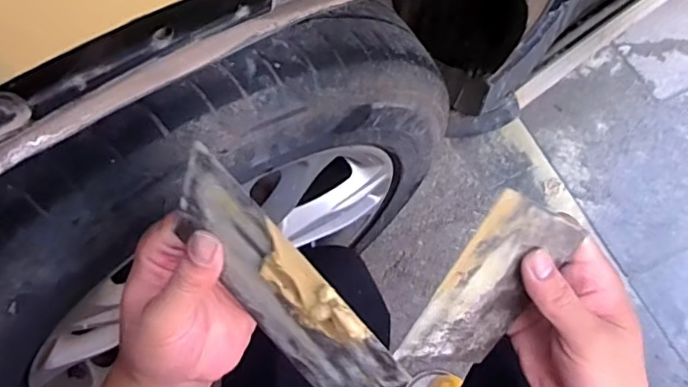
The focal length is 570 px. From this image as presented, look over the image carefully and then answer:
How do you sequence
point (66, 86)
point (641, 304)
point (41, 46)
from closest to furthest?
1. point (41, 46)
2. point (66, 86)
3. point (641, 304)

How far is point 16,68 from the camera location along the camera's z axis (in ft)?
0.726

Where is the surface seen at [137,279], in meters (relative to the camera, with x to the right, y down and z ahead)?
(-0.117, 0.049, 0.330)

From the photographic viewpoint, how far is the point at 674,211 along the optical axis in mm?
1120

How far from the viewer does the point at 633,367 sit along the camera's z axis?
329 mm

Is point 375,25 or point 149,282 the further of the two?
point 375,25

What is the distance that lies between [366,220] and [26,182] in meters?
0.498

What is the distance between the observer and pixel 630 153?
117.7 centimetres

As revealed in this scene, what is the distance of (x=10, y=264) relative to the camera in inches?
15.03

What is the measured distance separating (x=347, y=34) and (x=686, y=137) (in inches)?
39.71

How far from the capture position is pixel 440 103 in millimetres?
628

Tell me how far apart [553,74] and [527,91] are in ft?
0.175

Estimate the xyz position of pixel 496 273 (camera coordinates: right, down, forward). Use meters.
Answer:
(0.091, 0.048, 0.336)

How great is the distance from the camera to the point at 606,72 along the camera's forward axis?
4.083 ft

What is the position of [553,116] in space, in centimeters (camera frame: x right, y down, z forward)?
(45.8, -16.9, 121.6)

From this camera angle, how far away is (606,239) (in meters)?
1.132

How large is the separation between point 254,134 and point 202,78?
0.055m

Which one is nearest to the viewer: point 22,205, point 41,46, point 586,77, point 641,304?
point 41,46

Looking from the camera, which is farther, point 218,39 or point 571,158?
point 571,158

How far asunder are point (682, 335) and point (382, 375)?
100.3 cm

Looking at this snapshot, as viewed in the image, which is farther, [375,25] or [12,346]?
[375,25]

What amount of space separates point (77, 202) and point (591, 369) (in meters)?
0.336

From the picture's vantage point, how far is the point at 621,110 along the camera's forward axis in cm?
121.2
